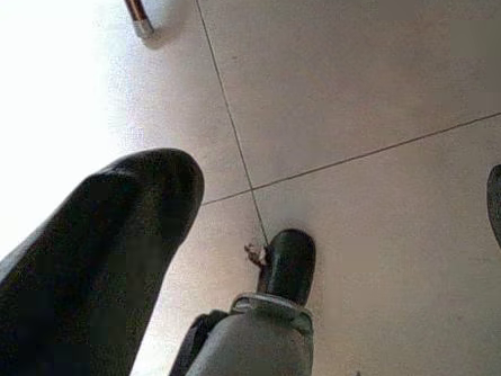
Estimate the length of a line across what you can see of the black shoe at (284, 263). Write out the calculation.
Real span ≈ 6.6 cm
Edges: (265, 259), (313, 271)
Apparent span = sqrt((313 - 265)^2 + (271 - 259)^2) = 49 px
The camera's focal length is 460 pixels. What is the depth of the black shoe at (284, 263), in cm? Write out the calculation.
Distance = focal length * real span / apparent span = 460 * 6.6 / 49 = 62.0 cm
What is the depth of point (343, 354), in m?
0.61
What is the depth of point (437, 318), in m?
0.61
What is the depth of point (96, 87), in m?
0.65
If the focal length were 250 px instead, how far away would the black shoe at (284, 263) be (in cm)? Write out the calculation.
Distance = focal length * real span / apparent span = 250 * 6.6 / 49 = 33.7 cm
